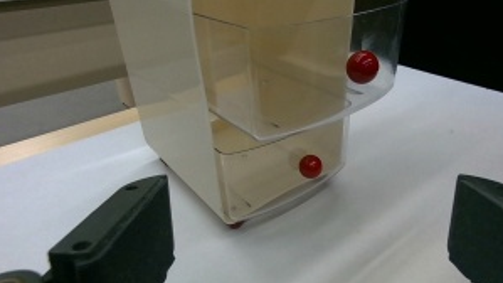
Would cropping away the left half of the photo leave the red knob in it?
yes
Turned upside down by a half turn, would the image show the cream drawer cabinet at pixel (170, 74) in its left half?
no
